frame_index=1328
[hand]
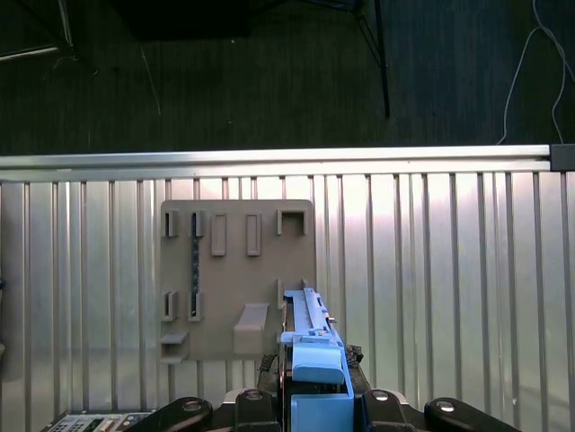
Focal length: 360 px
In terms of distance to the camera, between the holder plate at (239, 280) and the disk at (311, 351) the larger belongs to the holder plate.
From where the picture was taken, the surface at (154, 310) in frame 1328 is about 19.2 inches away.
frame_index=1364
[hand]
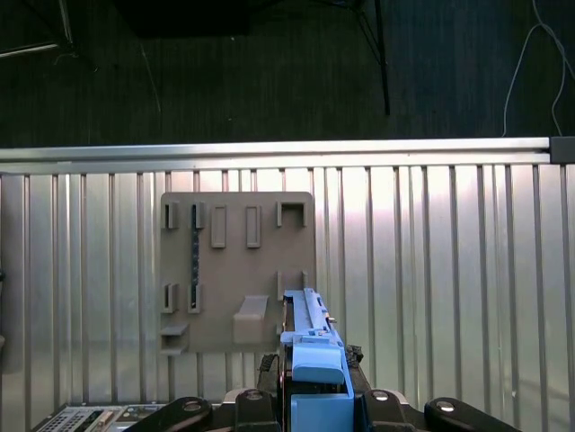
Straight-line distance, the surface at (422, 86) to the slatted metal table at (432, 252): 41.4 inches.
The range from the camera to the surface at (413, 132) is 52.2 inches.
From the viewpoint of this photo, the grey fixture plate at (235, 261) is 18.9 inches away.
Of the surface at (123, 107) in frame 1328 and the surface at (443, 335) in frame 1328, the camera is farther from the surface at (123, 107) in frame 1328.
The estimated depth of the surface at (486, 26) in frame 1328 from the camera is 53.5 inches.
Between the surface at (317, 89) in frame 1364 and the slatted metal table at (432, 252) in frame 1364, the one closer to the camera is the slatted metal table at (432, 252) in frame 1364.
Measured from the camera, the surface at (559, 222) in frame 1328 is 19.5 inches away.
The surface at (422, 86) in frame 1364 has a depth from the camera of 52.6 inches.
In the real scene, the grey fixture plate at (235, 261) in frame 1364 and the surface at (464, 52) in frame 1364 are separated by 52.9 inches, point to point.
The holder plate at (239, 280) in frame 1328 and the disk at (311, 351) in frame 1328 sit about 14.2 inches from each other.
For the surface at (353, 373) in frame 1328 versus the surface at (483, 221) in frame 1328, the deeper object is the surface at (483, 221) in frame 1328.
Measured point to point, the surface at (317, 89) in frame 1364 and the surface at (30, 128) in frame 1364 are 42.5 inches apart.
